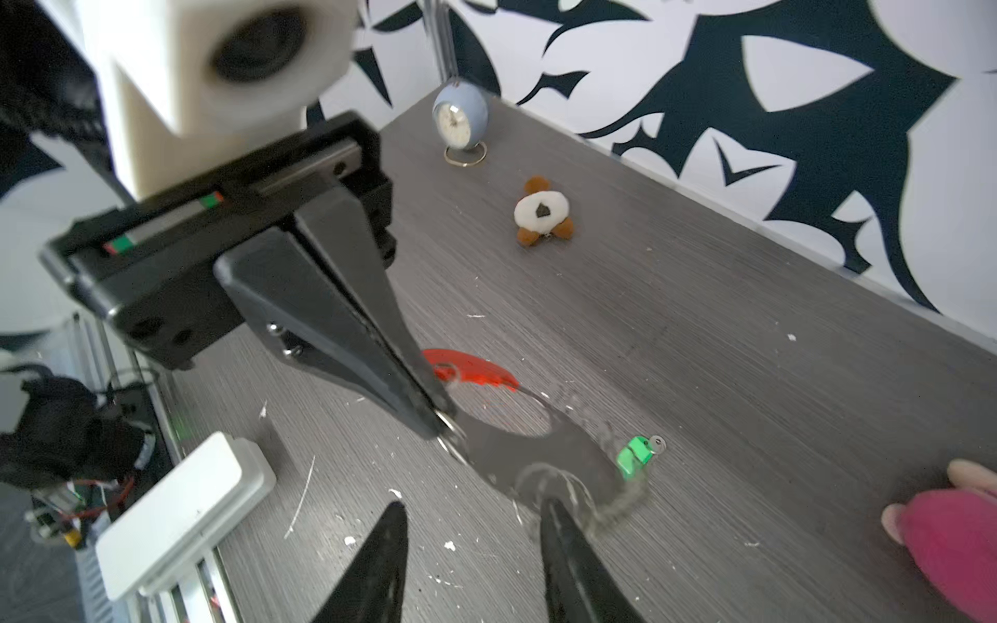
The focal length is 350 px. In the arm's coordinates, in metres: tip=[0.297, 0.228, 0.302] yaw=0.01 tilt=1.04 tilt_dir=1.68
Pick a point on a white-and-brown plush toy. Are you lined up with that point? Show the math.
White-and-brown plush toy: at (541, 213)
Spot straight below the gripper: (523, 540)
Error right in the image ≈ 0.058 m
Error up in the image ≈ 0.365 m
Image right, in the arm's axes = (cos(yaw), sin(yaw)) = (cos(0.01), sin(0.01)) = (1.000, 0.010)
Image up, in the arm's axes = (-sin(yaw), cos(yaw)) = (-0.010, 1.000)
Move = error right × image right + error up × image up = 0.058 × (1.000, 0.010) + 0.365 × (-0.010, 1.000) = (0.054, 0.366) m
Goal = tip + move = (0.297, 0.228) + (0.054, 0.366) = (0.351, 0.594) m
Length of the move = √(0.054² + 0.366²) = 0.370 m
Lined up (within 0.02 m)? 0.370 ≥ 0.02, so no
